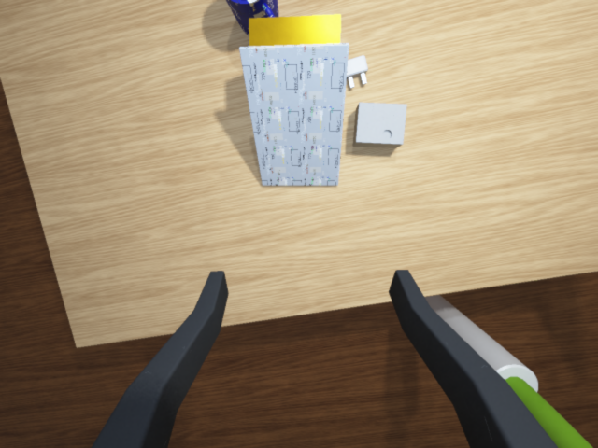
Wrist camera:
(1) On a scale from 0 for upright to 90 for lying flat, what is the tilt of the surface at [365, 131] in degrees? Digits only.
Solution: 90
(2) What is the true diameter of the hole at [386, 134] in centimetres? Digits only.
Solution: 1.6
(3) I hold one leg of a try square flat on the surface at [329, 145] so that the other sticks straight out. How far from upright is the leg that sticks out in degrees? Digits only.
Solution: 39
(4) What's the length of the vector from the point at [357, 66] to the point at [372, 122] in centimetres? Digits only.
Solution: 10.4
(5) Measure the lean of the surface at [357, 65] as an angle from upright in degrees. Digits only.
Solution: 89
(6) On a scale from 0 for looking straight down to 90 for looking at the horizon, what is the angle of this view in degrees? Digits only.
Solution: 8
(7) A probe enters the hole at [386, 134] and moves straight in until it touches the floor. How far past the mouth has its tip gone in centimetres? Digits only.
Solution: 0.4
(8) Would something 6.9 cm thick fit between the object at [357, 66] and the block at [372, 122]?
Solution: Nope.
